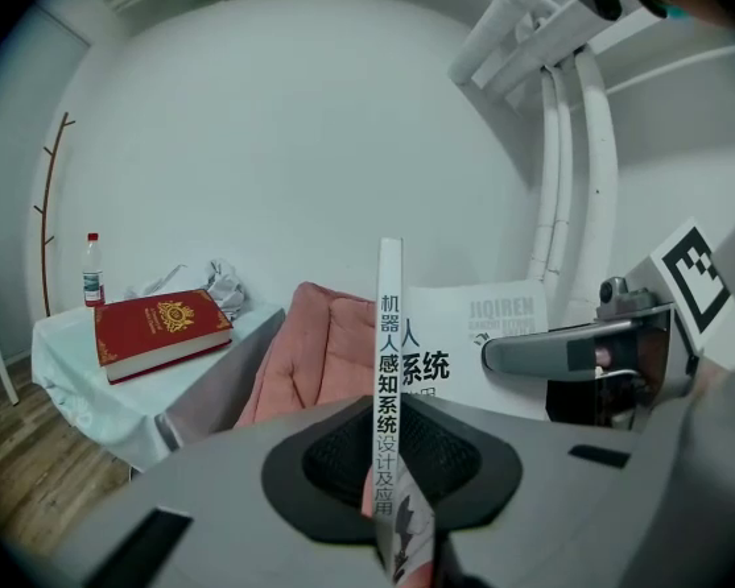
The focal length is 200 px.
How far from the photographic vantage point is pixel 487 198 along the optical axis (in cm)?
75.0

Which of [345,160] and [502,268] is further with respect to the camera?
[502,268]

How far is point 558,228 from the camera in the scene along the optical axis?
0.424m

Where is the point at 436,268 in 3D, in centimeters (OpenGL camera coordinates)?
(28.5, 10.8, -79.2)

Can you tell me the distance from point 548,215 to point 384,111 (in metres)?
0.733

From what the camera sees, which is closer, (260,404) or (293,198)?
(260,404)

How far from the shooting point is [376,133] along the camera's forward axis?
66.2 centimetres

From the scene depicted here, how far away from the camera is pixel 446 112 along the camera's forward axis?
65.3 cm

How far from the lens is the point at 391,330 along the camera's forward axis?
3.43 inches

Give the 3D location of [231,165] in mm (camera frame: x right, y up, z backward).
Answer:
(-548, 509, -633)

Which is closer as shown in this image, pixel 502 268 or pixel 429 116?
pixel 429 116

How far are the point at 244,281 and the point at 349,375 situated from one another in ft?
1.789

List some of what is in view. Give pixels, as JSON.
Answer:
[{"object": "water bottle", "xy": [91, 270]}]

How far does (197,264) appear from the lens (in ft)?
2.268

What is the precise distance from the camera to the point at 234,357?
0.403m

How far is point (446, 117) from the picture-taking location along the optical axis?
660mm

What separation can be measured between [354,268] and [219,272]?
50.9 cm

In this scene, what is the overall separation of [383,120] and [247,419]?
1070 mm
